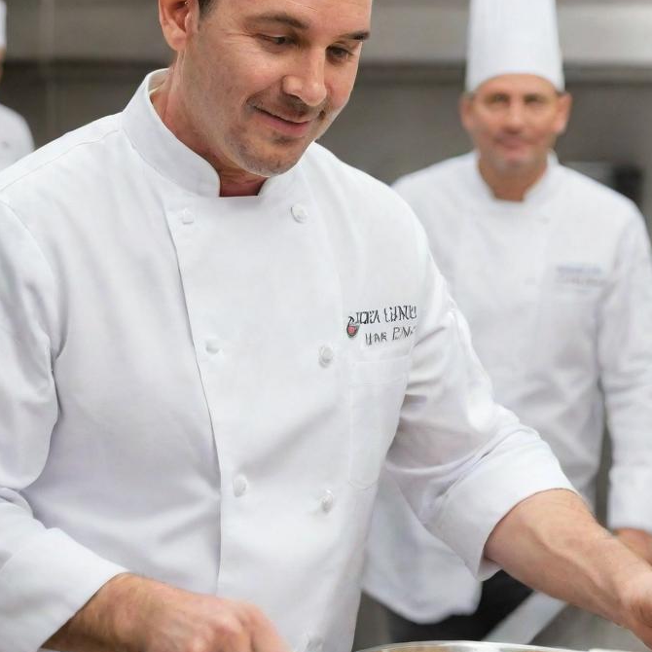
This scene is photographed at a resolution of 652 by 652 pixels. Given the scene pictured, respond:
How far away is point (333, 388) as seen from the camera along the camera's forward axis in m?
1.58

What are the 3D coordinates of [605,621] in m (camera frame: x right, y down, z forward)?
(0.37, 0.39, 1.99)

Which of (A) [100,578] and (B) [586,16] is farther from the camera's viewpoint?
(B) [586,16]

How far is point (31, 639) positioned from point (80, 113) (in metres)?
4.42

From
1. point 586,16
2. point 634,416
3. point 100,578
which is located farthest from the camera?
point 586,16

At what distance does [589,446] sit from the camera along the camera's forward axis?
332 centimetres

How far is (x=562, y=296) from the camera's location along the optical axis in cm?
328

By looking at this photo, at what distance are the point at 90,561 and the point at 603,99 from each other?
4.04 meters

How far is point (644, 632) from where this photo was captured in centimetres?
146

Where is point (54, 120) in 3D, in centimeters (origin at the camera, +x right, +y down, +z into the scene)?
(-101, -76, 557)

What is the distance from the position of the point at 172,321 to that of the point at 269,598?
29cm

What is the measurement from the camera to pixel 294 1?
1.39 meters

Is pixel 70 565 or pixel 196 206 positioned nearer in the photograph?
pixel 70 565

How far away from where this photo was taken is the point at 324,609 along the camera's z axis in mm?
1578

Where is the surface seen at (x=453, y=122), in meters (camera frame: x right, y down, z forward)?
(0.44, -0.70, 5.17)

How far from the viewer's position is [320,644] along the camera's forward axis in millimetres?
1590

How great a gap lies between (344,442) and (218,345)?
0.62 feet

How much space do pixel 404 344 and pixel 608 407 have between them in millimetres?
1623

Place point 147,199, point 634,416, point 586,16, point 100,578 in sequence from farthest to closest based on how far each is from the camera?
1. point 586,16
2. point 634,416
3. point 147,199
4. point 100,578

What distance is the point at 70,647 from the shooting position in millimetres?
1315

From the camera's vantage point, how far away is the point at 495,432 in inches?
67.8

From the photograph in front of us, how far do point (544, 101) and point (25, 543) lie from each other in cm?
222

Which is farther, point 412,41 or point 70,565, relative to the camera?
point 412,41
